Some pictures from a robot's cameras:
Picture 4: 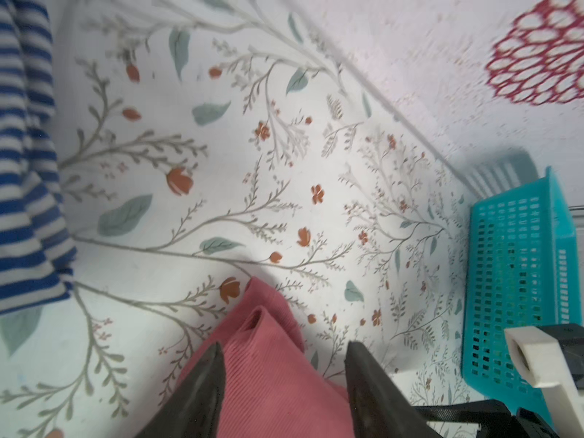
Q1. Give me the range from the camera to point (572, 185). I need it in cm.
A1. 46.0 cm

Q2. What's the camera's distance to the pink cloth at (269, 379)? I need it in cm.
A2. 12.9 cm

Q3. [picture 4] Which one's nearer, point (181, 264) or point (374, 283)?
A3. point (181, 264)

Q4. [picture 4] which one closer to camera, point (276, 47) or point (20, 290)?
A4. point (20, 290)

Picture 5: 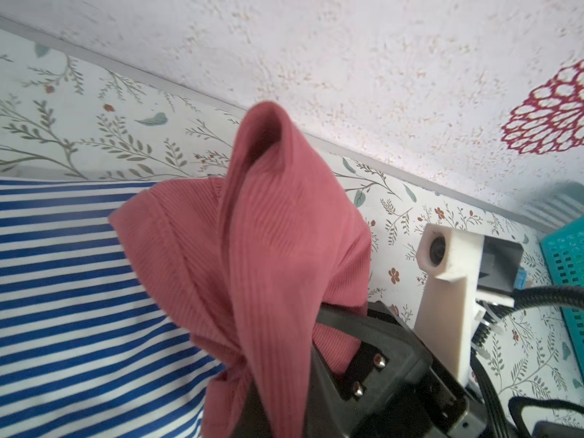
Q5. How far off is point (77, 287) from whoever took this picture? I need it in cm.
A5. 16.8 cm

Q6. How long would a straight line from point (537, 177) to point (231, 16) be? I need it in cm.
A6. 51.6 cm

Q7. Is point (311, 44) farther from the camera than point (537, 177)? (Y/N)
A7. N

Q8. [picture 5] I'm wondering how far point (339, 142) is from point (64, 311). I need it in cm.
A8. 33.2 cm

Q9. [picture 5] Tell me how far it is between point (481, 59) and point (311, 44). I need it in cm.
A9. 17.6 cm

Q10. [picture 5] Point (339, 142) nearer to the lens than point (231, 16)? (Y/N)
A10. N

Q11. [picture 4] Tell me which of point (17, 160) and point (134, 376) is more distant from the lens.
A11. point (134, 376)

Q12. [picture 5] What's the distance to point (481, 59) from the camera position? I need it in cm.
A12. 25.3 cm

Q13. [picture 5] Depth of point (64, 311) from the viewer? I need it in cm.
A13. 16.1 cm

